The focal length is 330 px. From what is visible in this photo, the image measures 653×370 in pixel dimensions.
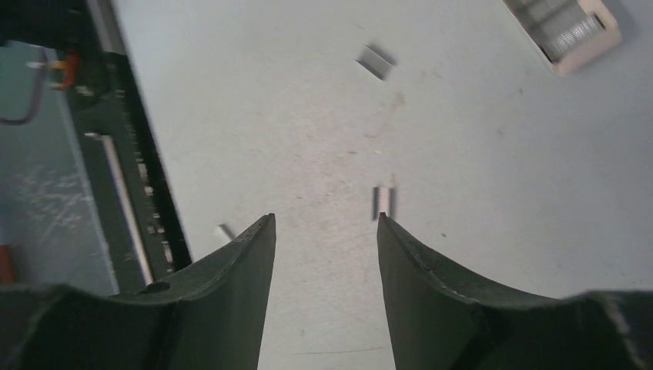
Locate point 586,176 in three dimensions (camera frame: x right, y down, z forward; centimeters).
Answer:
(14.8, -0.5, 18.9)

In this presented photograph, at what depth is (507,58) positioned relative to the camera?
0.664 feet

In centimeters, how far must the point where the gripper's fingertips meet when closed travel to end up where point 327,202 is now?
12.3

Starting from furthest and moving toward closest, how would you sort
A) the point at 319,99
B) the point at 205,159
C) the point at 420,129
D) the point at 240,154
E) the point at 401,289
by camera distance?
the point at 205,159, the point at 240,154, the point at 319,99, the point at 420,129, the point at 401,289

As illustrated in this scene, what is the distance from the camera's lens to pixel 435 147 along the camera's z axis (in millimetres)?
228

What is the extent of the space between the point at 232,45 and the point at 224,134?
0.270 feet

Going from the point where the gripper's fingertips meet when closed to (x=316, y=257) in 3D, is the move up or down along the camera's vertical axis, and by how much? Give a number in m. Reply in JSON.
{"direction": "down", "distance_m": 0.044}

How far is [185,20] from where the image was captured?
329mm

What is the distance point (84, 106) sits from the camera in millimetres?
422

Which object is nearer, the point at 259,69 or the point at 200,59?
the point at 259,69

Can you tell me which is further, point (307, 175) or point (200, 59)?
point (200, 59)

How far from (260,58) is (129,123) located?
20.5cm

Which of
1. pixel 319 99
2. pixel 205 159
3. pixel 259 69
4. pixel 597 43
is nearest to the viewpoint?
pixel 597 43

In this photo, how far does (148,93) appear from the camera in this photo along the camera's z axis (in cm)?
36.8

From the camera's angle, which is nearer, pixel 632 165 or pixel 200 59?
pixel 632 165

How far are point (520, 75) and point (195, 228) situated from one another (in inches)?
12.66

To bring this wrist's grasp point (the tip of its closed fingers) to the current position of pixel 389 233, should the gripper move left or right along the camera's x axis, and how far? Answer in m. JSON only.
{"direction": "right", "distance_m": 0.024}

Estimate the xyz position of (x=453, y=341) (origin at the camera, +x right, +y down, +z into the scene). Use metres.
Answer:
(0.024, 0.030, 0.063)

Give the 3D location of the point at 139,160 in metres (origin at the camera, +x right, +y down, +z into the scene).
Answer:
(-0.221, -0.029, 0.384)

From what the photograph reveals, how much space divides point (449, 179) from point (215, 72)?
23.5 centimetres

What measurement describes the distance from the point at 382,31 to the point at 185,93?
21.3 cm

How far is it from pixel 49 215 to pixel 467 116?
59.6 centimetres

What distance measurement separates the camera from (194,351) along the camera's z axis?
0.062 m

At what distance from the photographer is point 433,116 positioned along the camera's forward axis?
22.6 cm

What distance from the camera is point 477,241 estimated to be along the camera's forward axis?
22.1 cm

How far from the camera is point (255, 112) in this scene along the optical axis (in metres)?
0.299

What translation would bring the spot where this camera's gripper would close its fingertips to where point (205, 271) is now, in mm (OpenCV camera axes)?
(-30, 5, -64)
